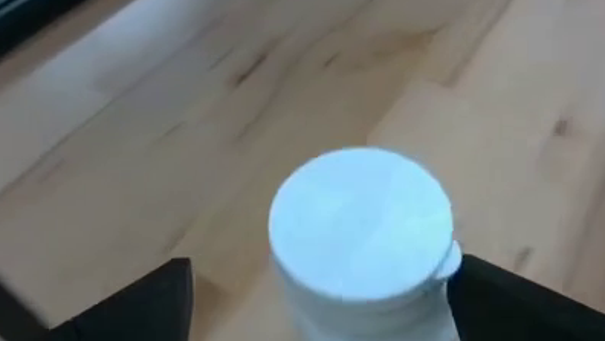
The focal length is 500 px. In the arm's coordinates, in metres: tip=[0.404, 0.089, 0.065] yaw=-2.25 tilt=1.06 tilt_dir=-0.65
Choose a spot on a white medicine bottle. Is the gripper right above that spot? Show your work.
White medicine bottle: at (361, 280)
Where the gripper would land: (319, 279)
Error right in the picture ≈ 0.008 m
Error up in the picture ≈ -0.008 m
Picture right, in the arm's axes = (cos(yaw), sin(yaw)) = (cos(-2.25), sin(-2.25)) = (-0.628, -0.778)
Picture up, in the arm's axes = (-sin(yaw), cos(yaw)) = (0.778, -0.628)
Move = error right × picture right + error up × picture up = 0.008 × (-0.628, -0.778) + (-0.008) × (0.778, -0.628) = (-0.011, -0.001) m
Goal = tip + move = (0.404, 0.089) + (-0.011, -0.001) = (0.393, 0.088) m
Distance to move = √((-0.011)² + (-0.001)²) = 0.011 m
Lined up (within 0.02 m)? 0.011 < 0.02, so yes
